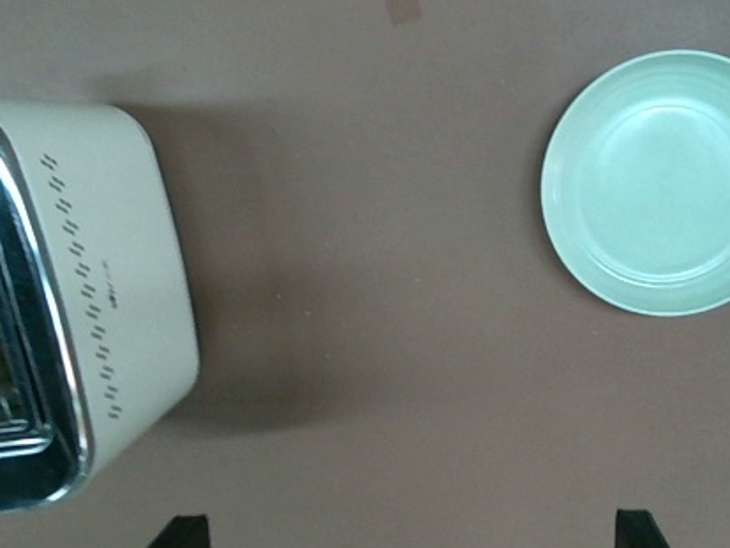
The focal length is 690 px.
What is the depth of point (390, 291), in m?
0.56
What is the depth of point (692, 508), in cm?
58.8
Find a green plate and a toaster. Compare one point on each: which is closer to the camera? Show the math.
Green plate: pixel (676, 161), depth ≈ 52.3 cm
Toaster: pixel (44, 332), depth ≈ 38.6 cm
Compare the depths: 38.6 < 52.3
Closer: toaster
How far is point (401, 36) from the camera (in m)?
0.52
